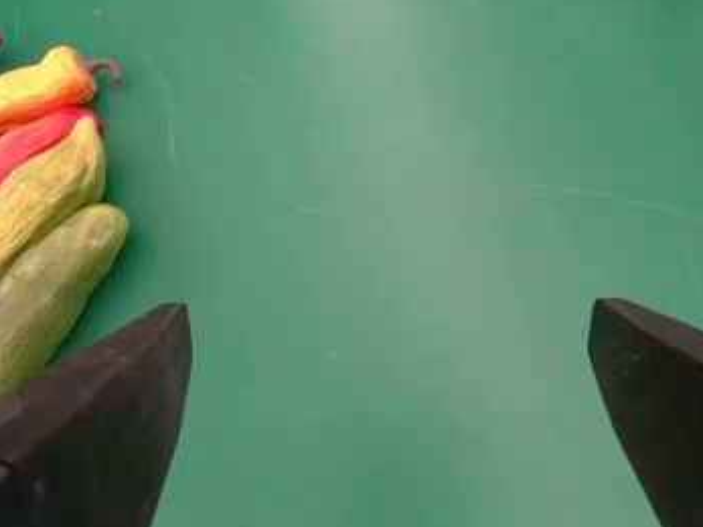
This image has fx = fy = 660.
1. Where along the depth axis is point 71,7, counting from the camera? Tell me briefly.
Point 71,7 is at a depth of 43.2 centimeters.
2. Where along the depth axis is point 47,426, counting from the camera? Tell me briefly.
Point 47,426 is at a depth of 6.5 centimeters.
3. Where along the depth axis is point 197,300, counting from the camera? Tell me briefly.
Point 197,300 is at a depth of 36.8 centimeters.
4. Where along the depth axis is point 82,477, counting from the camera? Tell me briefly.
Point 82,477 is at a depth of 7.0 centimeters.
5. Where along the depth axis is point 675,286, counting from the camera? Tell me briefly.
Point 675,286 is at a depth of 34.8 centimeters.
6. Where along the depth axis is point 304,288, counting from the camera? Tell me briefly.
Point 304,288 is at a depth of 36.5 centimeters.
